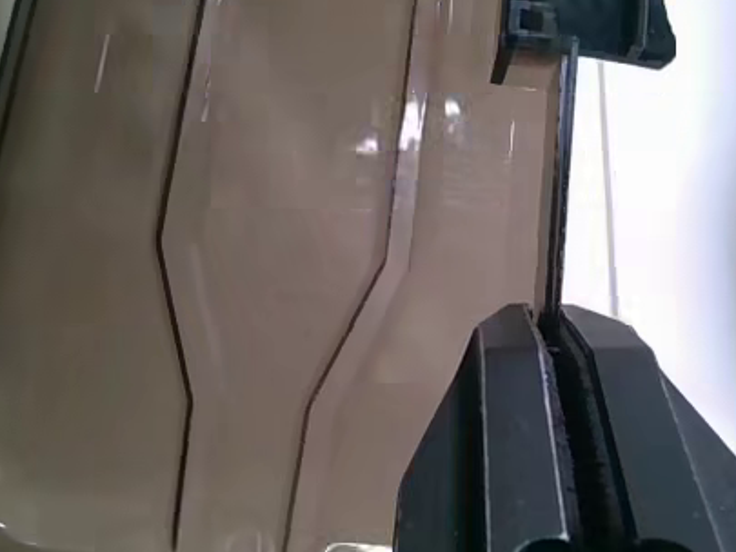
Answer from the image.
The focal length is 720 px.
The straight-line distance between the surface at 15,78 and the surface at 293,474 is 90 millimetres.
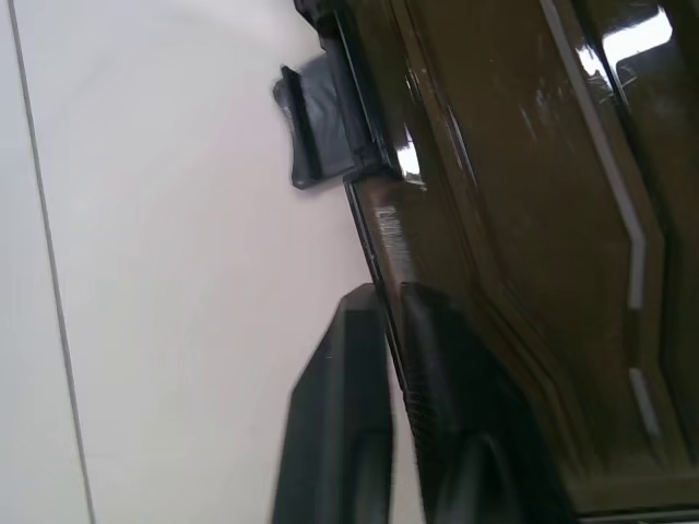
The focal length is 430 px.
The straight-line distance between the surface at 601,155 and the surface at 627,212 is 13 millimetres.
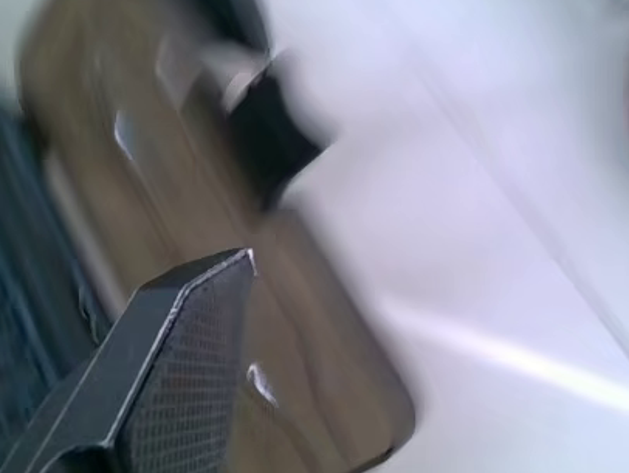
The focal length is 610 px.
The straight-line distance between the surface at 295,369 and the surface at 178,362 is 169 millimetres.
